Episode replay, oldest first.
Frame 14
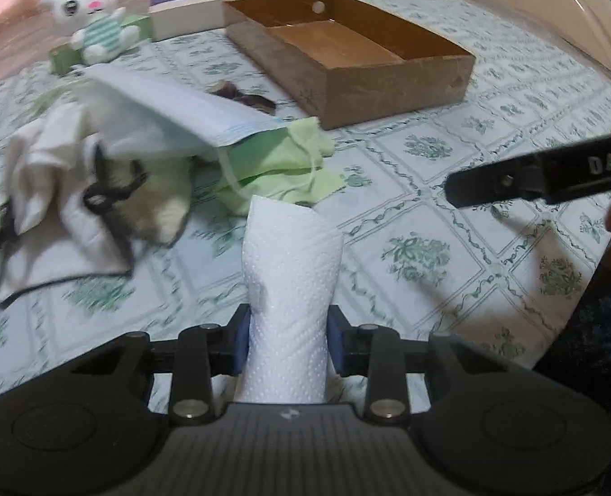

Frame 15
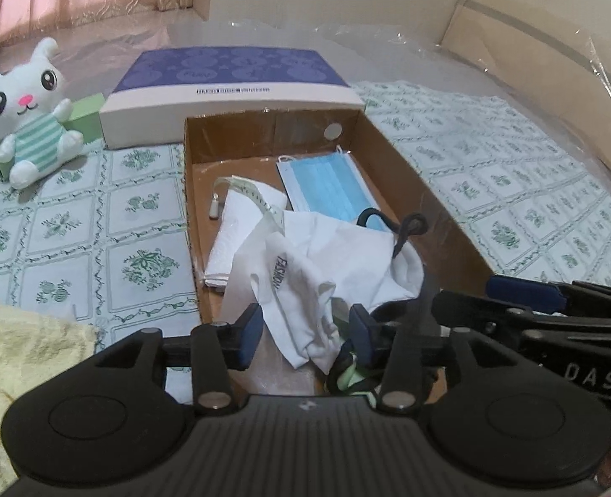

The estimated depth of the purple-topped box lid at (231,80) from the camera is 15 inches.
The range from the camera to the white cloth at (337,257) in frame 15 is 8 inches.
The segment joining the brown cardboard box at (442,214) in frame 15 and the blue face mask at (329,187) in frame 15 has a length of 5 inches.
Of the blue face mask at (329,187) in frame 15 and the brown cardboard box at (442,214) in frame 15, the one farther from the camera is the blue face mask.
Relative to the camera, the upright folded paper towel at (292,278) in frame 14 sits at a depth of 6 inches.
